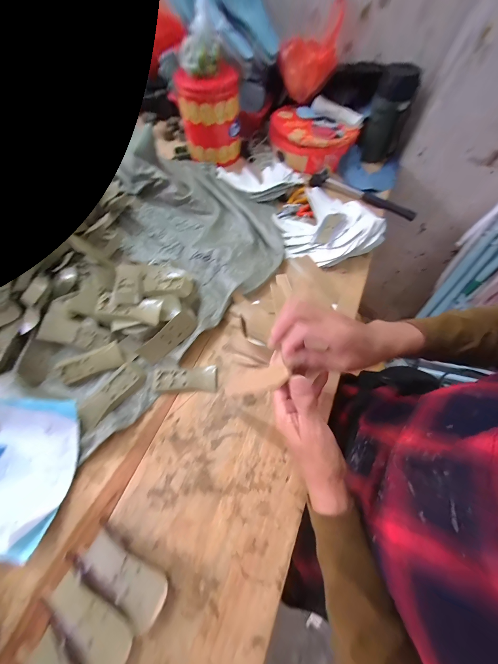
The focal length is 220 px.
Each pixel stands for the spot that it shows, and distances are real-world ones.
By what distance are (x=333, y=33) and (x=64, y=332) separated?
3.009 ft

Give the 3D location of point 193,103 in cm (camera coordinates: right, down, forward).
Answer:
(-13.1, -54.1, 53.1)

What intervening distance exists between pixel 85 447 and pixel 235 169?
72.6 cm

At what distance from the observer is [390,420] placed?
0.31 m

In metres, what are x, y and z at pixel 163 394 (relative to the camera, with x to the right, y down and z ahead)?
(-0.142, 0.103, 0.372)

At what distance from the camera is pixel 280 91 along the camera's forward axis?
2.068ft

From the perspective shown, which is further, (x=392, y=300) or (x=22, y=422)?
(x=392, y=300)

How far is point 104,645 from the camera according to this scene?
23.8cm

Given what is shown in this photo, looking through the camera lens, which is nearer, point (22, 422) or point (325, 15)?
point (22, 422)

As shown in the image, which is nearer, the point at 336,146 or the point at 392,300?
the point at 336,146

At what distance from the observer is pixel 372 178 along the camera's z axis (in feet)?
1.97

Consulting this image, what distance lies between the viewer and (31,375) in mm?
358

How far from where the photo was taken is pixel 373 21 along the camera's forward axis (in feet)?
1.67

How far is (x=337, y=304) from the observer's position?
432 mm

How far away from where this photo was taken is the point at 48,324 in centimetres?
36.0

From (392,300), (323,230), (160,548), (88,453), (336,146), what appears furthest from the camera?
(392,300)

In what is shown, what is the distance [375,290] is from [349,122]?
0.66 metres

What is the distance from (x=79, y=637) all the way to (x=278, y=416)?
12.79 inches

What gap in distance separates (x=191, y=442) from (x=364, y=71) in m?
0.93

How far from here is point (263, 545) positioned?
28.5 centimetres

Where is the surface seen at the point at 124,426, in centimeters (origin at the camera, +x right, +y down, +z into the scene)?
(-18.9, 14.3, 34.1)

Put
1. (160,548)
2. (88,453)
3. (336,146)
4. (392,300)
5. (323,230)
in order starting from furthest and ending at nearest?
(392,300)
(336,146)
(323,230)
(88,453)
(160,548)

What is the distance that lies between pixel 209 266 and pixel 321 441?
37.6 cm
